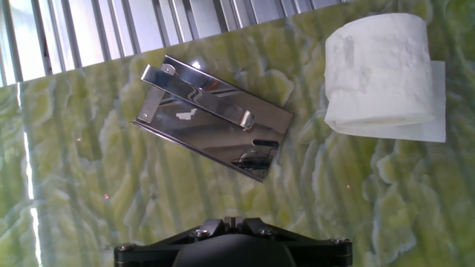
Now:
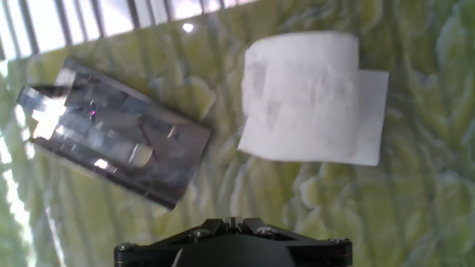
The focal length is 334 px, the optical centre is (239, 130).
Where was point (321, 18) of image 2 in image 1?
hidden
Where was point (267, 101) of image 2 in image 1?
[358, 67]
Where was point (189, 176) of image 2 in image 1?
[273, 156]
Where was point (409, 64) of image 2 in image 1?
[461, 54]
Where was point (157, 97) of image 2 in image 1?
[243, 87]
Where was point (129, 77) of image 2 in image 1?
[219, 70]
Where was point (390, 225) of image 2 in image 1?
[463, 198]
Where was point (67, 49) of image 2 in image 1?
[165, 49]
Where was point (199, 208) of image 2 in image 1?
[283, 184]
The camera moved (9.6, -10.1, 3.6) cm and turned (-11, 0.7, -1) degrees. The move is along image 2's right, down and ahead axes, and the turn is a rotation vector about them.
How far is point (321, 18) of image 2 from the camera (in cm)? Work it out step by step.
Same point in image 1: hidden, so can't triangulate
Depth by eye: about 37.9 cm
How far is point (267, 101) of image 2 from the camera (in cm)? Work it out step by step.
Same point in image 1: (358, 67)
Lens distortion: small
With the camera's turn undone = (358, 67) rotated by (11, -0.7, 1) degrees = (362, 0)
Parallax in y = 0 - 101 = -101 px
Pixels from centre = 0 - 130 = -130 px
Depth = (focal length * move down - pixels from centre * move ahead) / parallax = (334 * (-10.1) - (-130) * 3.6) / (-101) = (-3373.4 - (-468)) / (-101) = -2905.4 / (-101) = 28.8 cm
